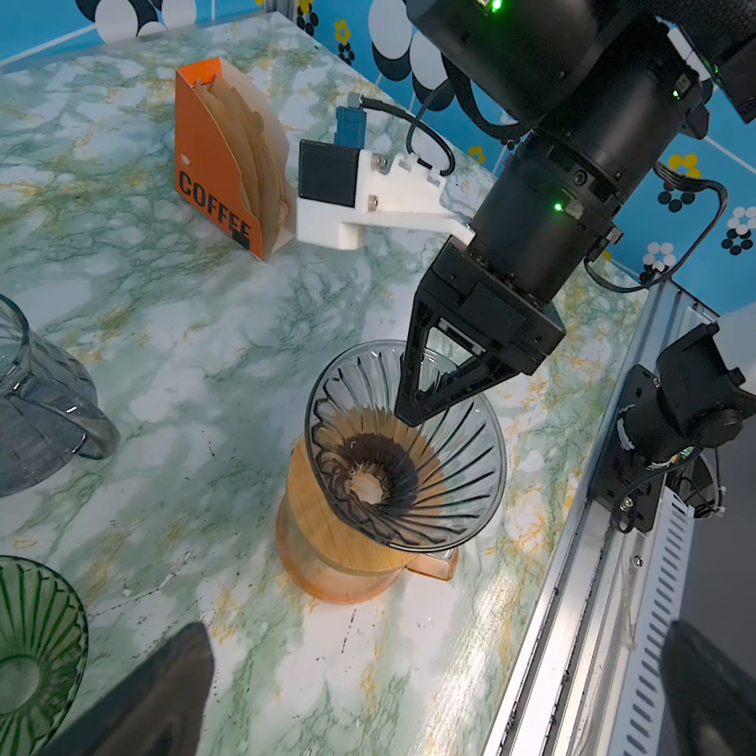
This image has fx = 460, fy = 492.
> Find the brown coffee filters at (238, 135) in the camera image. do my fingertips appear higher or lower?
lower
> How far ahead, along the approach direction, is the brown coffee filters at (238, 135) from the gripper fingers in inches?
~15.5 inches
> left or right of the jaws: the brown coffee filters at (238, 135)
left
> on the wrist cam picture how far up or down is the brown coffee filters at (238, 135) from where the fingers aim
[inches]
up by 3.4 inches
